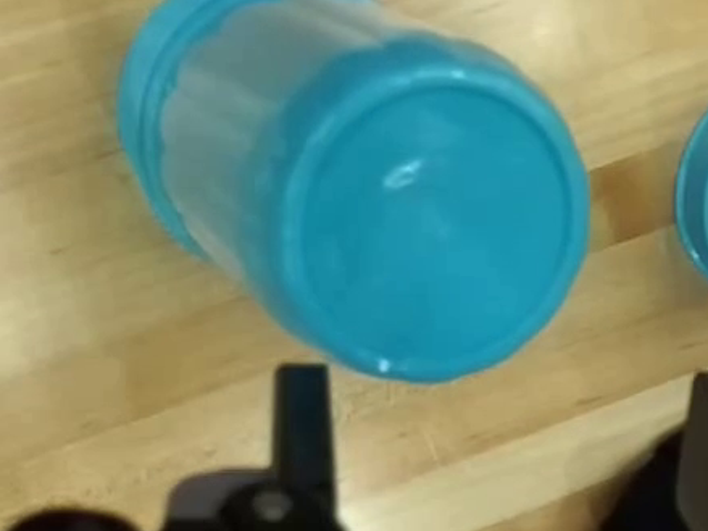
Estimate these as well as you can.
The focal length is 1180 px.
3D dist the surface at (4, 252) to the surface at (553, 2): 173 millimetres.
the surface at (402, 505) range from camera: 379 millimetres.
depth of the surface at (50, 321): 336 millimetres.
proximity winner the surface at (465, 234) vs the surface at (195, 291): The surface at (465, 234).
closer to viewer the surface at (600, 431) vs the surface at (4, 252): The surface at (4, 252).
